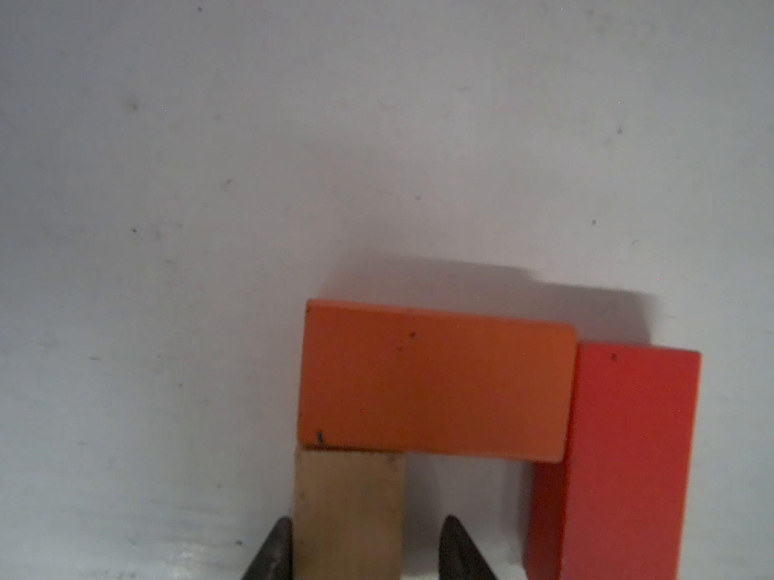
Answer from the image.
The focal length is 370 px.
Gripper pointing at the orange block at x=435, y=381 with under 30 mm of offset from its axis?
no
My camera shows the red block at x=619, y=486; should I move up or down in this frame to point straight at it?
up
For the tan block at x=346, y=551, what's the left/right correction for the gripper?
4 mm left
Is the gripper more to the left than the red block at x=619, y=486 is?
yes
